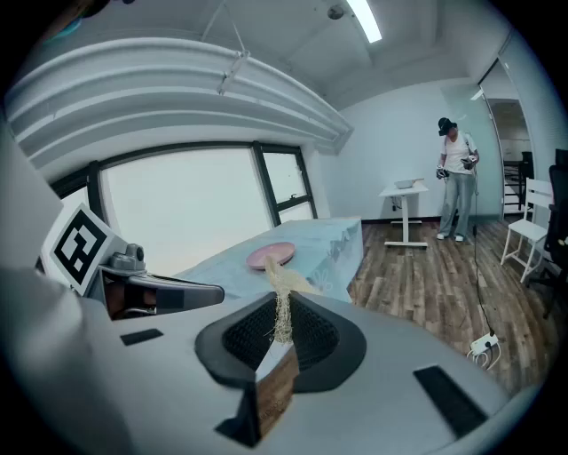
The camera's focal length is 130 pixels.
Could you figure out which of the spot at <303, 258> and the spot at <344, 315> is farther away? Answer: The spot at <303, 258>.
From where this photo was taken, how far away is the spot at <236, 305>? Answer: 8.0 centimeters.
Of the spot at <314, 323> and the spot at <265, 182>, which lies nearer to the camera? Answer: The spot at <314, 323>.
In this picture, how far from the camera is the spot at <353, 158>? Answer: 237.4 centimeters.
